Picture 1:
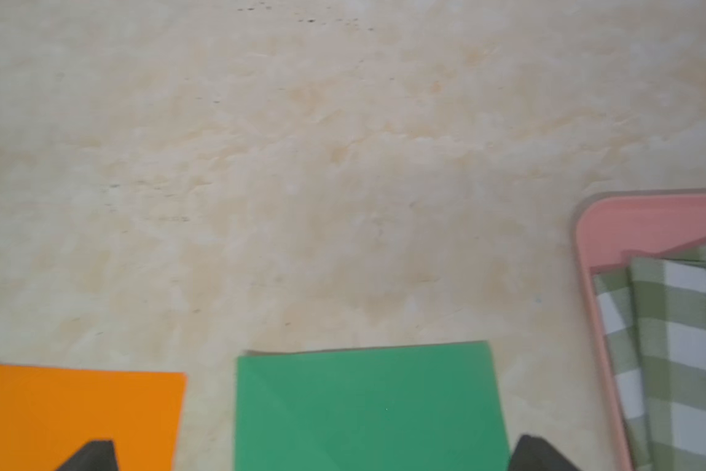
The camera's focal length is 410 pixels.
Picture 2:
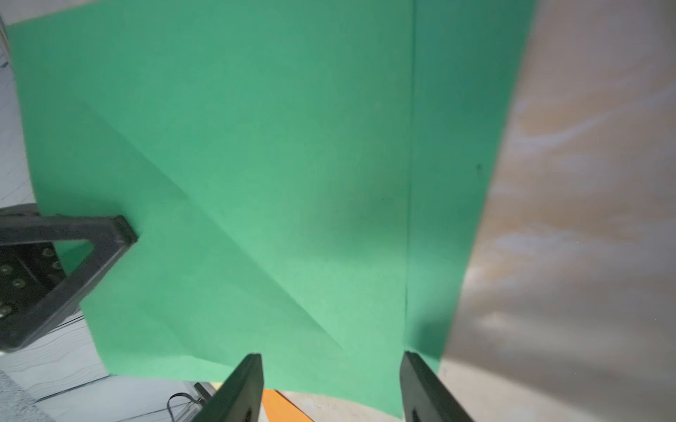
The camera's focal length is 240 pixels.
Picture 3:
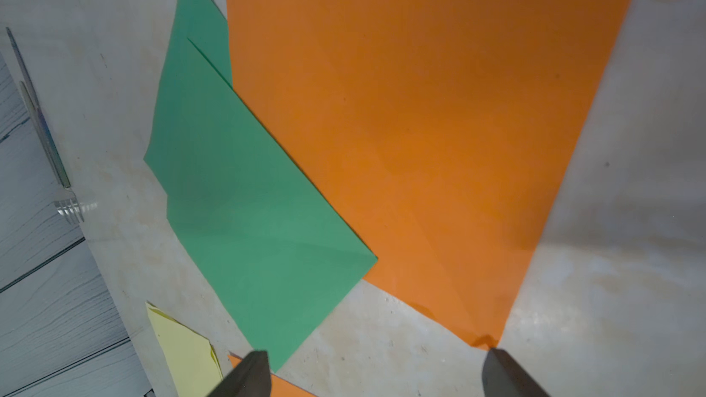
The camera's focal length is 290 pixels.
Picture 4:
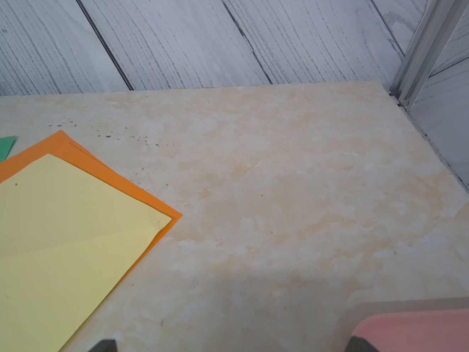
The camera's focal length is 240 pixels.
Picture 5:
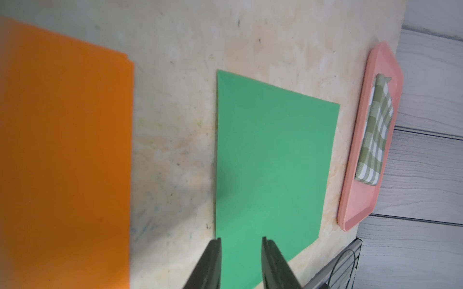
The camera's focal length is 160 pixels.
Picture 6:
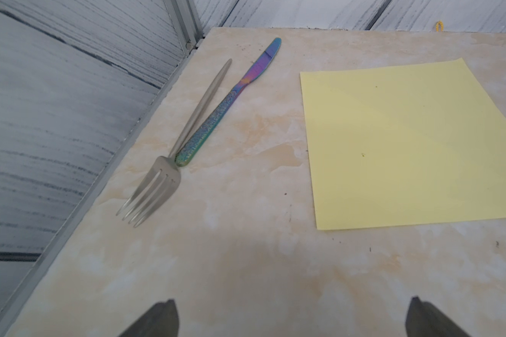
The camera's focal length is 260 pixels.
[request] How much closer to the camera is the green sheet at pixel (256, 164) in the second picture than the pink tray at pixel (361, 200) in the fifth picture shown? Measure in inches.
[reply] 9.7 in
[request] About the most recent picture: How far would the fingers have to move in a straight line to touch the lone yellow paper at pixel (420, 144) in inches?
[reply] Approx. 7.3 in
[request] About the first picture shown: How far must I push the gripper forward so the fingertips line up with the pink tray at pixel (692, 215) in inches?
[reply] Approx. 8.5 in
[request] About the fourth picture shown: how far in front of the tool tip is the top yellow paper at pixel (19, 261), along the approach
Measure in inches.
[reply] Approx. 3.6 in
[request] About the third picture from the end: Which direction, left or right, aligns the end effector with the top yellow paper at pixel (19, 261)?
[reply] Left
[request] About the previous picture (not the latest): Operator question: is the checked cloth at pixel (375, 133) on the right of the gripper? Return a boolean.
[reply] True
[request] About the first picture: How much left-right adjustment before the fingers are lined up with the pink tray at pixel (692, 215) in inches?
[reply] Right: 11.0 in
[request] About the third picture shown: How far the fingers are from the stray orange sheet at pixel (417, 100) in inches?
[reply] Approx. 3.7 in
